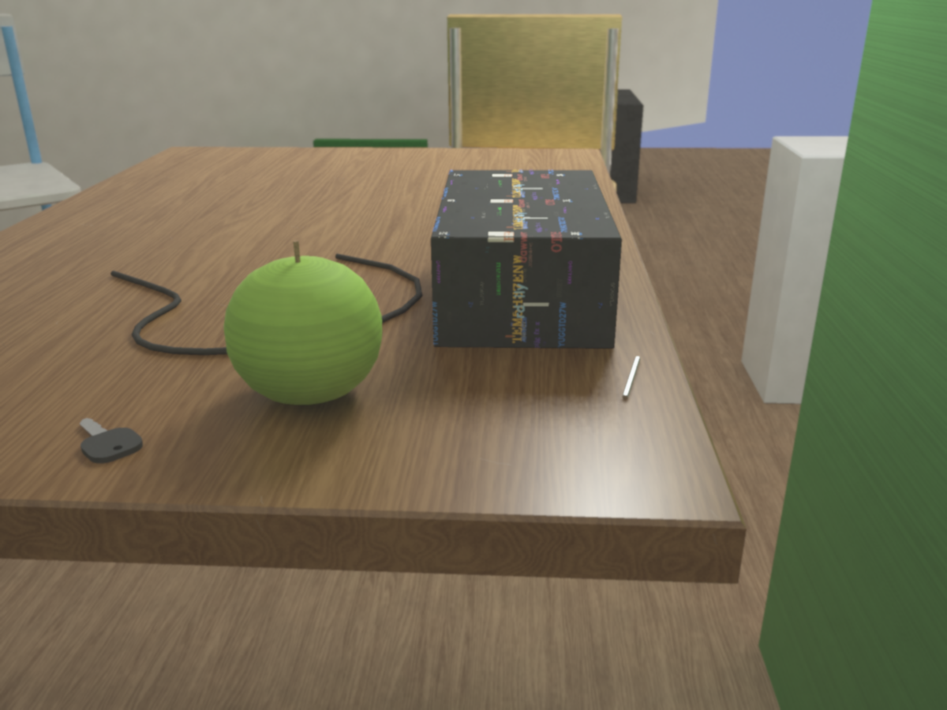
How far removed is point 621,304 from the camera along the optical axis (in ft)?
1.73

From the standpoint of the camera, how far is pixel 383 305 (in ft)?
1.73

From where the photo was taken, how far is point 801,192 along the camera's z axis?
1795 millimetres

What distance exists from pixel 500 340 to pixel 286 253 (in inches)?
9.19

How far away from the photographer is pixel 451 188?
54.0 cm

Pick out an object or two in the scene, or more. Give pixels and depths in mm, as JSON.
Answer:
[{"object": "box", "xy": [524, 261], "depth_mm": 445}]

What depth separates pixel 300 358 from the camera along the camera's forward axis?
369 millimetres

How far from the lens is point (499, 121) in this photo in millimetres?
2122

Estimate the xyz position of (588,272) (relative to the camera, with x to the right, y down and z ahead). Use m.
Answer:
(0.061, -0.044, 0.446)

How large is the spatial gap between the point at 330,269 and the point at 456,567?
0.483 feet

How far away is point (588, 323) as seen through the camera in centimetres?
45.9

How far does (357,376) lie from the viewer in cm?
39.1

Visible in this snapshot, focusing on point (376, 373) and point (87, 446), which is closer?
point (87, 446)

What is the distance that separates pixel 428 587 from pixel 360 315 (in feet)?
3.66

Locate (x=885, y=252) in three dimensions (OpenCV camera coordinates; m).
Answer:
(0.425, -0.105, 0.867)

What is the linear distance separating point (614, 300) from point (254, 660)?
1.04m

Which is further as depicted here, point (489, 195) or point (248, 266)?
point (248, 266)
